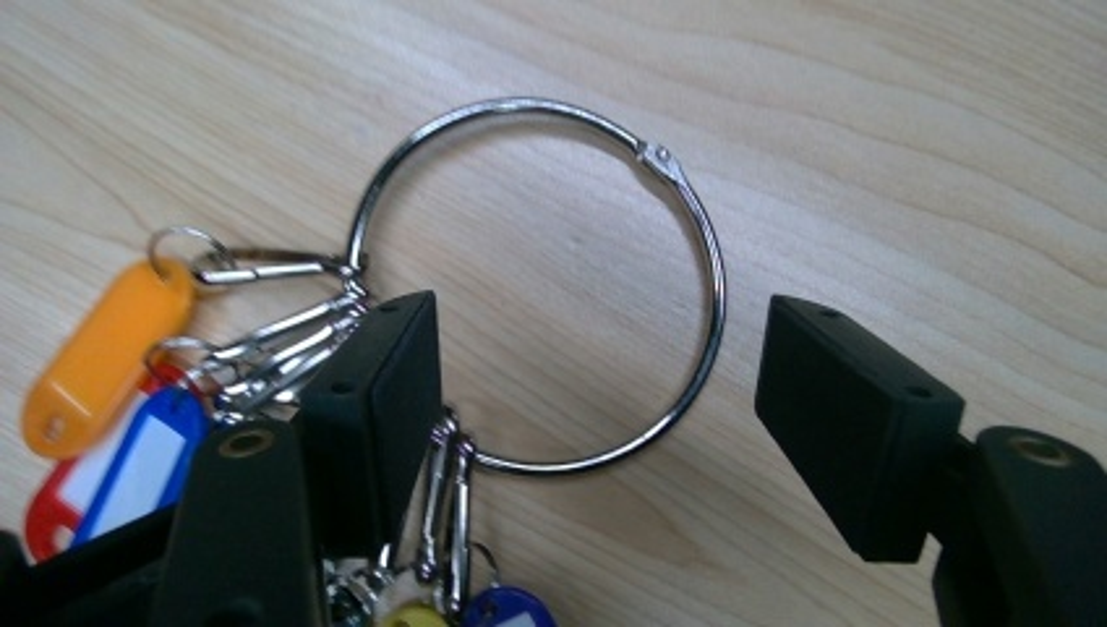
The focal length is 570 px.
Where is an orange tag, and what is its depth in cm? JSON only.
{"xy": [97, 340], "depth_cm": 11.8}
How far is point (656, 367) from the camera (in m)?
0.133
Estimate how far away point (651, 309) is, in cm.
13.5
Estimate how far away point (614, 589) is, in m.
0.126
